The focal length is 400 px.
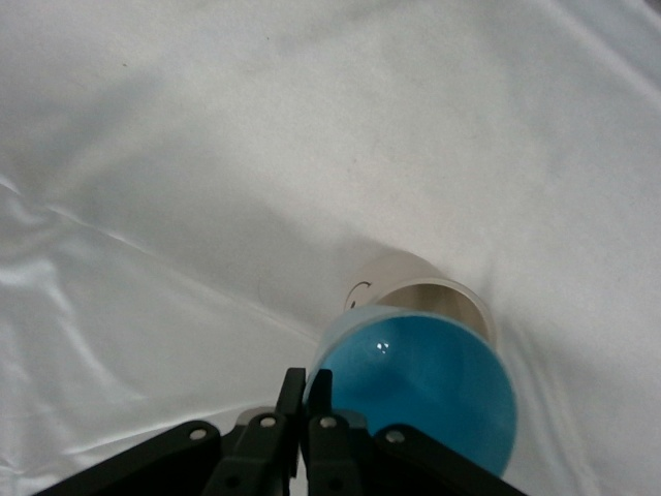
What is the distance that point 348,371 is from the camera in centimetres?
21.1

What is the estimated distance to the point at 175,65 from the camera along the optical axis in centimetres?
27.9

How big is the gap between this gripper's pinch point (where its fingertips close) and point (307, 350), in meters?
0.167

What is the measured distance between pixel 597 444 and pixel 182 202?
416mm

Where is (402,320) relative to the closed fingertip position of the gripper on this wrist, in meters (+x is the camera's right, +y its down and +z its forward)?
(0.047, -0.026, 0.050)

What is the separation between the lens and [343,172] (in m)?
0.300

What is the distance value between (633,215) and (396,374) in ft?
0.819

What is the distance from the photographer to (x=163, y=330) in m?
0.321

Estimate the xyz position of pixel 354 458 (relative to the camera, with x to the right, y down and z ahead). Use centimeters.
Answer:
(0.5, 5.0, 9.7)

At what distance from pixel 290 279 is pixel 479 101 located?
195mm

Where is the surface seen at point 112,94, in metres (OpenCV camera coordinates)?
(-0.157, -0.112, 0.282)

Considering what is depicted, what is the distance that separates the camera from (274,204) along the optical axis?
0.303 metres

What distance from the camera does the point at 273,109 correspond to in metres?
0.288

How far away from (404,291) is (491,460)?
0.147 m

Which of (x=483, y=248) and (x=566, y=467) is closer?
(x=483, y=248)

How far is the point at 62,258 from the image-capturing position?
1.001ft

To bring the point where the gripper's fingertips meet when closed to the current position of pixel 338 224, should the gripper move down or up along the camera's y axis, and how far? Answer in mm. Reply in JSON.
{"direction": "up", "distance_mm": 84}

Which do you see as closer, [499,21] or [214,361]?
[499,21]

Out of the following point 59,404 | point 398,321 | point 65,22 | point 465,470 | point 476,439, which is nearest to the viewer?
point 465,470

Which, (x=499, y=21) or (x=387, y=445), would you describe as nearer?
(x=387, y=445)

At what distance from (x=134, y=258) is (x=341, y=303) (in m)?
0.164

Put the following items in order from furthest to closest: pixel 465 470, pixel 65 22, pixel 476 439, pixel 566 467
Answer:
1. pixel 566 467
2. pixel 65 22
3. pixel 476 439
4. pixel 465 470

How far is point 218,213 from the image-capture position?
0.994 feet

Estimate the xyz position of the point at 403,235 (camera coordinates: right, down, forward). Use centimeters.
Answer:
(5.4, -1.4, 31.3)

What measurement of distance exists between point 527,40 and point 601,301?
0.707 feet

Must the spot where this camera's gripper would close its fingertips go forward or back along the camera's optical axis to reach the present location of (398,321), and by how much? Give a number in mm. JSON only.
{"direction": "forward", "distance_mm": 52}

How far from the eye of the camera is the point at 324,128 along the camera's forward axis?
293 millimetres
